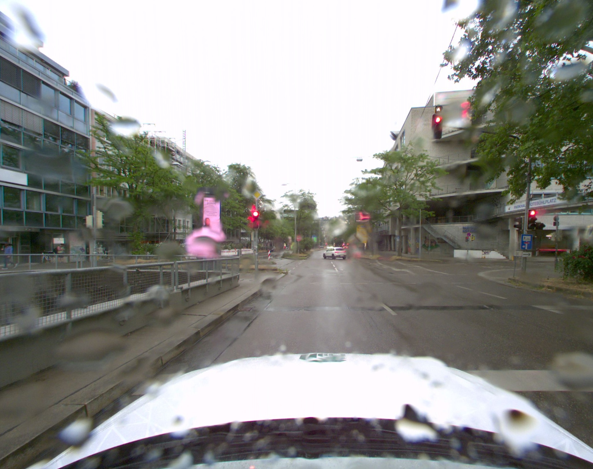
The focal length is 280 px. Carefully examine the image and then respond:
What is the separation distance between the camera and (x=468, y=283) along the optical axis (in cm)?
1132

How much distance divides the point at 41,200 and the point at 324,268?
2456 centimetres

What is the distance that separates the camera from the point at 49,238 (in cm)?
2840

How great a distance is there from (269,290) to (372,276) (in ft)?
23.5

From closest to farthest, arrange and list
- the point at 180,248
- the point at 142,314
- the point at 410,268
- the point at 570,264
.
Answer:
1. the point at 142,314
2. the point at 570,264
3. the point at 410,268
4. the point at 180,248

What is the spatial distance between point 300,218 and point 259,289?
131 feet

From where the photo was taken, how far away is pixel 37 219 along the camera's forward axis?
25.1 meters

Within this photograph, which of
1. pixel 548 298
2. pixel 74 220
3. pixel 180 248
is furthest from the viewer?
pixel 180 248

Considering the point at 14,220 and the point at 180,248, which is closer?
the point at 14,220

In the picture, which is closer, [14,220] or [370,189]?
[14,220]

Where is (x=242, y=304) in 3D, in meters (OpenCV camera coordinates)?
(-1.44, 1.92, 7.75)

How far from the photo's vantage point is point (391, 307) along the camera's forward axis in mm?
6917

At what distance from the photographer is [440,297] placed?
8.18 metres

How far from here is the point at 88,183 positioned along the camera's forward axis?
88.8 ft

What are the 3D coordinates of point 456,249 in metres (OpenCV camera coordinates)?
(21.55, 2.01, 35.65)

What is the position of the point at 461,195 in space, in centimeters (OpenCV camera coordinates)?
(2332, -540, 3770)

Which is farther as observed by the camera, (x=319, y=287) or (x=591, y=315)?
(x=319, y=287)

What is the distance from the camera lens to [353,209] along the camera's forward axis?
48.4 metres

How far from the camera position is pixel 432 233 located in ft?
132

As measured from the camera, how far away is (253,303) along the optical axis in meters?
8.07

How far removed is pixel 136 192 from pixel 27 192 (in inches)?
319

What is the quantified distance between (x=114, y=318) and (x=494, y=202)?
146ft

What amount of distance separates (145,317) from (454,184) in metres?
44.4
